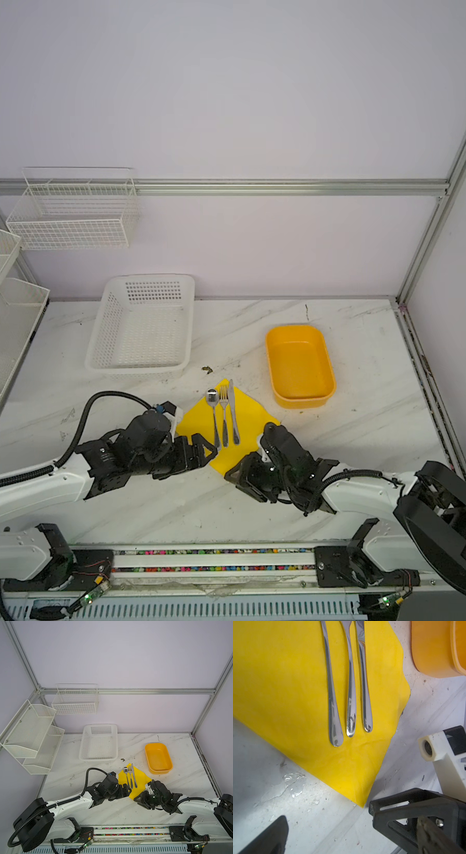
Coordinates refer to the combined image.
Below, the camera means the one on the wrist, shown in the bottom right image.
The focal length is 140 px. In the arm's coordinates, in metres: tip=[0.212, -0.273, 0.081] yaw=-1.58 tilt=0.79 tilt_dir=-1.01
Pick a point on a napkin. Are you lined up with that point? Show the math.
Napkin: at (266, 686)
Going straight down, the gripper lands at: (310, 794)
Gap right in the image ~ -0.036 m
Gap up in the image ~ 0.092 m
Image right, in the arm's axes = (cos(yaw), sin(yaw)) = (cos(-1.58), sin(-1.58)) = (-0.009, -1.000)
Image up, in the arm's axes = (-sin(yaw), cos(yaw)) = (1.000, -0.009)
Move = gap right * image right + gap up * image up = -0.036 * (-0.009, -1.000) + 0.092 * (1.000, -0.009) = (0.092, 0.035) m
Goal = tip + move = (0.212, -0.273) + (0.092, 0.035) = (0.304, -0.238) m
Distance to move = sqrt(0.092**2 + 0.035**2) = 0.098 m
Lined up (within 0.02 m)? 0.098 >= 0.02, so no
